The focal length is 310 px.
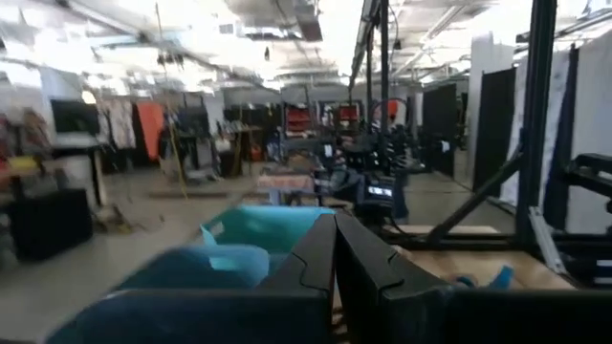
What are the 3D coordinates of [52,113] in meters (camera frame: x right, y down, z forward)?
(-3.078, -0.741, 3.686)

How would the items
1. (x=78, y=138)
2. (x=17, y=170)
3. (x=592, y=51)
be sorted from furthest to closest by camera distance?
(x=78, y=138) > (x=17, y=170) > (x=592, y=51)

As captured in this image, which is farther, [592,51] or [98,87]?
[98,87]

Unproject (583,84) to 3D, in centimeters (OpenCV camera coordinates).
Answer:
(217.5, -71.2, 241.8)

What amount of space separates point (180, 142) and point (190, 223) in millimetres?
2186

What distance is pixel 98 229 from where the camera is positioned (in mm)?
3623

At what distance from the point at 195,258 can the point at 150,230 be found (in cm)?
348.2

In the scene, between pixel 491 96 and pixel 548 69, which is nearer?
pixel 548 69

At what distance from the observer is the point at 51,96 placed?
13.131 ft

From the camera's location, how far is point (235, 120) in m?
5.578

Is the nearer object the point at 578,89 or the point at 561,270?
the point at 561,270

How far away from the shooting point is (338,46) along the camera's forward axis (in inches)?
208.42

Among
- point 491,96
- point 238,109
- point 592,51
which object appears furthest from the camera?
point 238,109

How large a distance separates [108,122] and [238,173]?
2.151 meters

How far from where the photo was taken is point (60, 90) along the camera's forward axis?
13.646 feet

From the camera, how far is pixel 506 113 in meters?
3.392

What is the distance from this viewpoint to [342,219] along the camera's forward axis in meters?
0.100

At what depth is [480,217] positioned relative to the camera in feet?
11.096

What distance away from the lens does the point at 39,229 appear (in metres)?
2.791

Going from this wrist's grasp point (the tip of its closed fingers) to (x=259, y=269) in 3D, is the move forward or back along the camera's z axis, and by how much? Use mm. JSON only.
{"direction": "forward", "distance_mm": 401}

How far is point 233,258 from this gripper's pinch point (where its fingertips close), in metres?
0.457

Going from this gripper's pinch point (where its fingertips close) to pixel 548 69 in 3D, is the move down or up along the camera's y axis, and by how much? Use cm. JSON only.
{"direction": "up", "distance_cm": 25.1}

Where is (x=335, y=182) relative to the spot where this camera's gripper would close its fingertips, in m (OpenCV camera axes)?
(0.046, -0.004, 0.528)

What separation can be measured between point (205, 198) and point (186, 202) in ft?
0.925

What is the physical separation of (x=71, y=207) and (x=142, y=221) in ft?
2.786

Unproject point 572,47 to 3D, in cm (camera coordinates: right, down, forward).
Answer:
(220.2, -106.3, 255.5)

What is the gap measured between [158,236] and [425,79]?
451.1 centimetres
